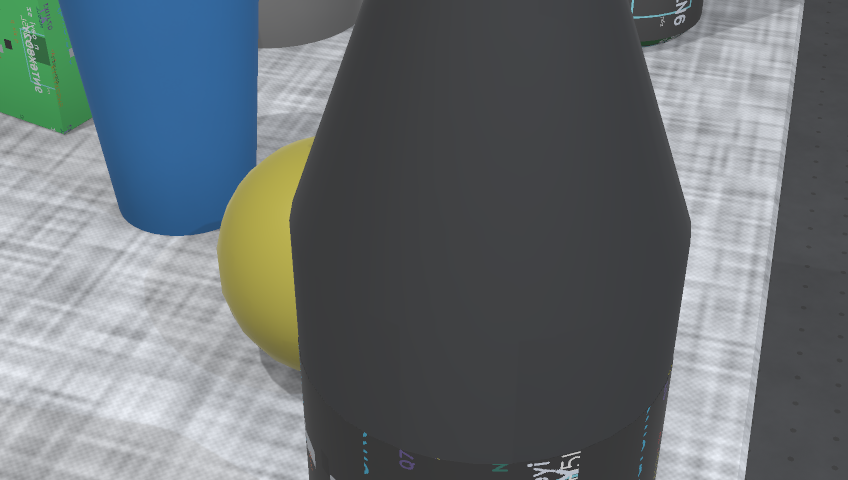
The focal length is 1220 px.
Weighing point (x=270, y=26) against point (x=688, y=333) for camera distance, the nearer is point (x=688, y=333).
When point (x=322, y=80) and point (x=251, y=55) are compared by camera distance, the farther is point (x=322, y=80).
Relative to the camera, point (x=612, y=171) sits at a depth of 15.9 centimeters.
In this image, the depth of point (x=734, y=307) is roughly 38.7 centimeters.
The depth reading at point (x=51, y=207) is 43.5 centimeters.
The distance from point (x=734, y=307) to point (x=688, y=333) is 2.1 centimeters.
